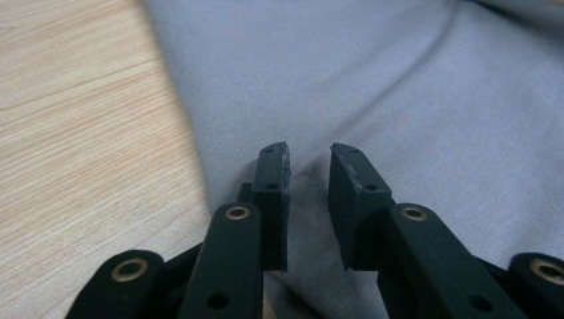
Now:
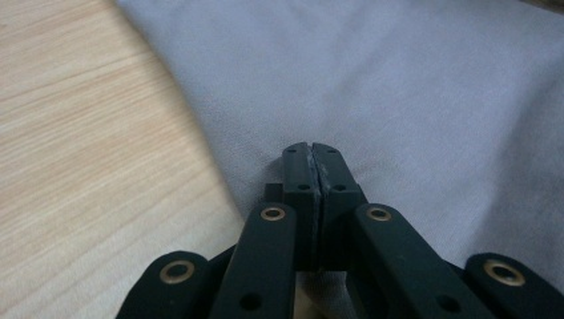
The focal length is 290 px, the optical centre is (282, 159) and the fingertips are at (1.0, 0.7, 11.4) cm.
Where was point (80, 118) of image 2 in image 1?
[89, 129]
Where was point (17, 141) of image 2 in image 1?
[25, 152]
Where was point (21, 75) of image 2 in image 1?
[30, 81]
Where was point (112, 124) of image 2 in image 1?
[122, 136]
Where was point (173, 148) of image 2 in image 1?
[186, 164]
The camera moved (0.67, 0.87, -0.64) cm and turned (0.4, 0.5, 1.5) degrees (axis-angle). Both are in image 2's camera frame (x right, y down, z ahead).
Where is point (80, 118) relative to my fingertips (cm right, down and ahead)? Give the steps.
Match in image 1: (89, 129)
Lens distortion: small
Corrected for the turn = (89, 129) rotated by (-0.4, -0.5, -1.5) degrees = (85, 136)
Parallax in y = 136 − 118 = 18 px
Pixels from centre = 136 − 159 = -23 px
Depth = (focal length × move down − pixels from centre × move ahead) / parallax = (290 × 0.87 − (-23) × (-0.64)) / 18 = (252.3 − 14.72) / 18 = 237.58 / 18 = 13.2 cm
Right of the camera = (x − centre x) × depth / focal length = (80 − 282) × 13.2 / 290 = -9.2 cm
Down from the camera = (y − centre y) × depth / focal length = (118 − 159) × 13.2 / 290 = -1.9 cm
Offset = (right, down, depth) − fingertips = (-9.2, -1.9, 13.2) − (1.0, 0.7, 11.4) = (-10.2, -2.6, 1.8) cm
Would the fingertips close on that exact spot? no
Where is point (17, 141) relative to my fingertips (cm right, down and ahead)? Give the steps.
Match in image 1: (25, 152)
Lens distortion: small
Corrected for the turn = (25, 152) rotated by (-0.4, -0.5, -1.5) degrees = (20, 161)
Parallax in y = 161 − 141 = 20 px
Pixels from centre = 161 − 159 = 2 px
Depth = (focal length × move down − pixels from centre × move ahead) / parallax = (290 × 0.87 − 2 × (-0.64)) / 20 = (252.3 − (-1.28)) / 20 = 253.58 / 20 = 12.7 cm
Right of the camera = (x − centre x) × depth / focal length = (17 − 282) × 12.7 / 290 = -11.6 cm
Down from the camera = (y − centre y) × depth / focal length = (141 − 159) × 12.7 / 290 = -0.8 cm
Offset = (right, down, depth) − fingertips = (-11.6, -0.8, 12.7) − (1.0, 0.7, 11.4) = (-12.6, -1.5, 1.3) cm
Would the fingertips close on that exact spot? no
